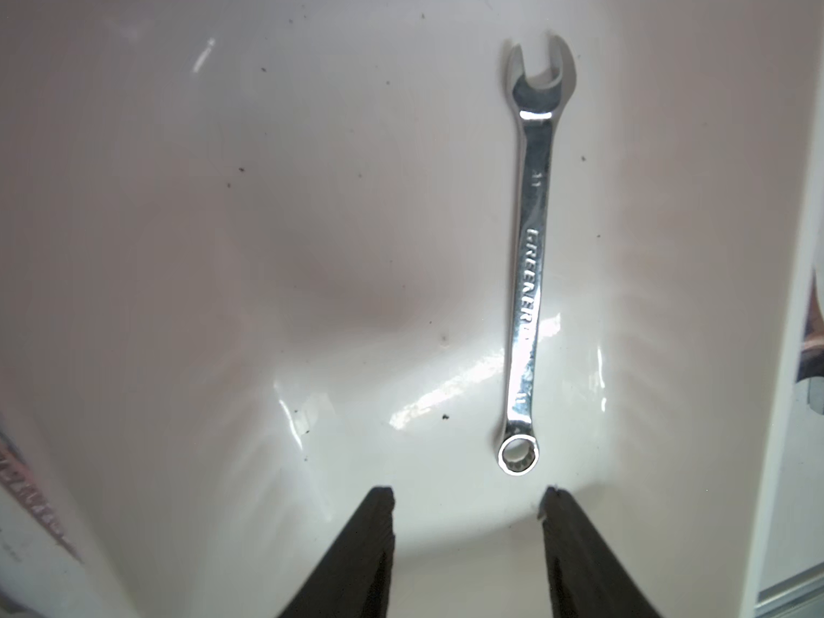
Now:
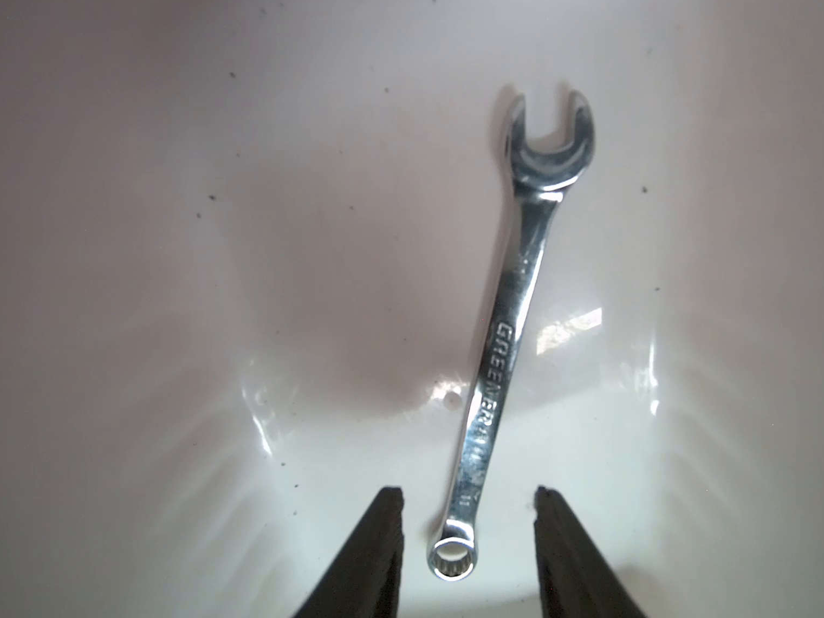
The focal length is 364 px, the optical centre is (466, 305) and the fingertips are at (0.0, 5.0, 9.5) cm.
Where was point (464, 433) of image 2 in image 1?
[511, 334]
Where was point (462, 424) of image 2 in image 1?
[506, 328]
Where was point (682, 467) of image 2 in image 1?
[636, 384]
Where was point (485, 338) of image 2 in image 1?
[510, 249]
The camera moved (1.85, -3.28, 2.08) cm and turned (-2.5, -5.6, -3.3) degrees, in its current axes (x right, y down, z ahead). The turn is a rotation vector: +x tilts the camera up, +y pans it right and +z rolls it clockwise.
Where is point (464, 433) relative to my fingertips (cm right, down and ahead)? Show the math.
Same point in image 1: (511, 334)
Lens distortion: small
Corrected for the turn = (511, 334) rotated by (2.5, 5.6, 3.3) degrees = (546, 322)
Disparity in y = 322 − 433 = -111 px
Pixels from centre = 322 − 305 = 17 px
Depth = (focal length × move down − pixels from centre × move ahead) / disparity = (364 × (-3.28) − 17 × 2.08) / (-111) = (-1193.92 − 35.36) / (-111) = -1229.28 / (-111) = 11.1 cm
Right of the camera ≈ -0.1 cm
Down from the camera ≈ 3.7 cm
Offset = (right, down, depth) − fingertips = (-0.1, 3.7, 11.1) − (0.0, 5.0, 9.5) = (-0.1, -1.3, 1.6) cm
Between the fingers? no
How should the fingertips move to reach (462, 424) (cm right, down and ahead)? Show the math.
Same point in image 1: (506, 328)
Lens distortion: small
Corrected for the turn = (506, 328) rotated by (2.5, 5.6, 3.3) degrees = (541, 316)
Disparity in y = 316 − 424 = -108 px
Pixels from centre = 316 − 305 = 11 px
Depth = (focal length × move down − pixels from centre × move ahead) / disparity = (364 × (-3.28) − 11 × 2.08) / (-108) = (-1193.92 − 22.88) / (-108) = -1216.8 / (-108) = 11.3 cm
Right of the camera ≈ -0.1 cm
Down from the camera ≈ 3.4 cm
Offset = (right, down, depth) − fingertips = (-0.1, 3.4, 11.3) − (0.0, 5.0, 9.5) = (-0.1, -1.6, 1.8) cm
Between the fingers? no
